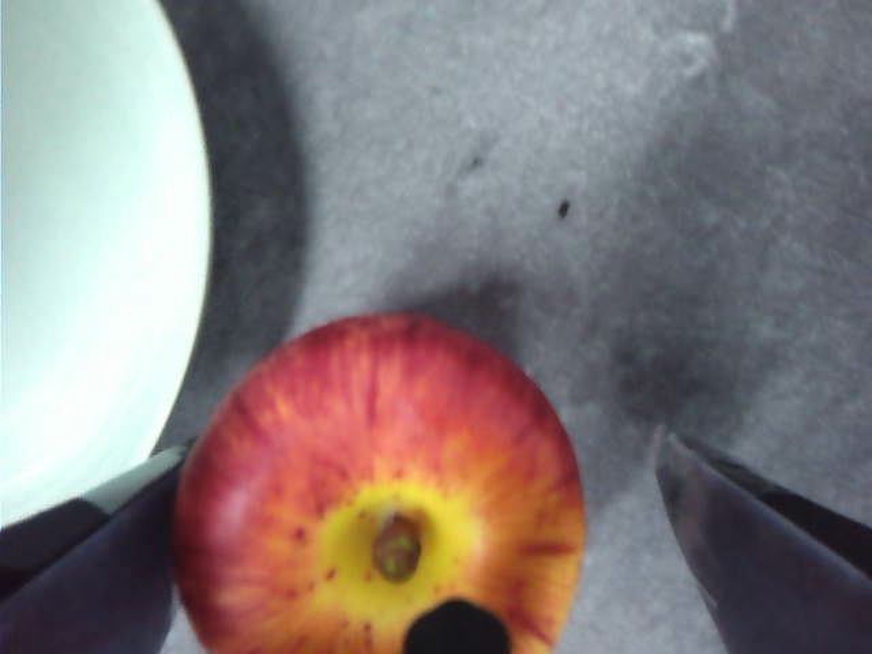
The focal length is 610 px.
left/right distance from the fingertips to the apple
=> 0.9 cm to the left
